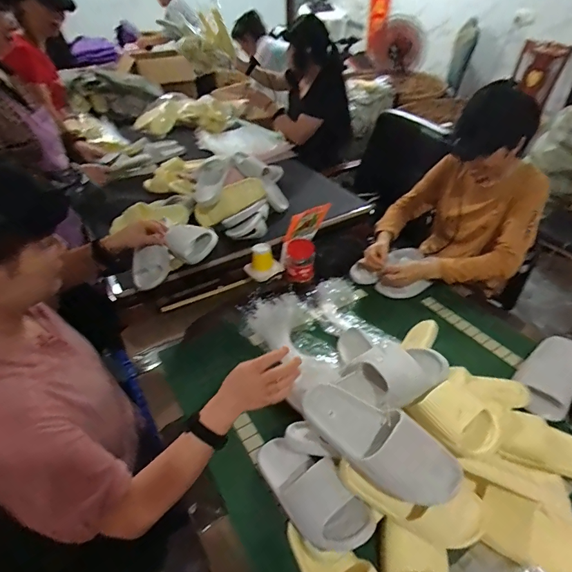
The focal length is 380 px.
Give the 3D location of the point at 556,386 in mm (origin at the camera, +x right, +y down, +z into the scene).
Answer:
(586, 218, 829)

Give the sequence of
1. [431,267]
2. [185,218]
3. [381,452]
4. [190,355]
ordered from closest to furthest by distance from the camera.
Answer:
1. [381,452]
2. [190,355]
3. [431,267]
4. [185,218]

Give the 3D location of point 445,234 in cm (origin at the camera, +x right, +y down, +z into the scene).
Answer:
(53.5, -17.4, 128.5)

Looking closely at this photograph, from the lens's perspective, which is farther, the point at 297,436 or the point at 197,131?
the point at 197,131

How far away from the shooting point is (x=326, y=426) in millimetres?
638

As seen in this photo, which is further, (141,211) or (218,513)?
(141,211)

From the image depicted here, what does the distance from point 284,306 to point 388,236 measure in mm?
430

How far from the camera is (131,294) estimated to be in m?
1.047

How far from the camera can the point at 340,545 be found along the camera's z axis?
1.939 ft

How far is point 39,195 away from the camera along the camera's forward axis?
569 mm

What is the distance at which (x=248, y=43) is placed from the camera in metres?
2.468

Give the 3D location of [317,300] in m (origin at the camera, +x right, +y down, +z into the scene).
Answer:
(0.088, 0.041, 1.073)

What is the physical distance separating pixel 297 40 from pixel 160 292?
1.257m

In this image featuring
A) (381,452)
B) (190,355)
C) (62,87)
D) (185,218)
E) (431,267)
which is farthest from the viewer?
(62,87)

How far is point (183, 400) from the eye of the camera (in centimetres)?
95.1

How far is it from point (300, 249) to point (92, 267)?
22.23 inches

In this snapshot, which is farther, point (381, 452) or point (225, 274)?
point (225, 274)

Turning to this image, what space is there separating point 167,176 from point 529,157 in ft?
5.911

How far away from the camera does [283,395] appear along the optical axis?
2.065ft

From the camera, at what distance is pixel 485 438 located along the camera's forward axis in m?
0.597

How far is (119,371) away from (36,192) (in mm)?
530

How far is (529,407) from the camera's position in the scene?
77.4 cm

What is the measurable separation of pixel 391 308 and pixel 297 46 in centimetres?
123.3
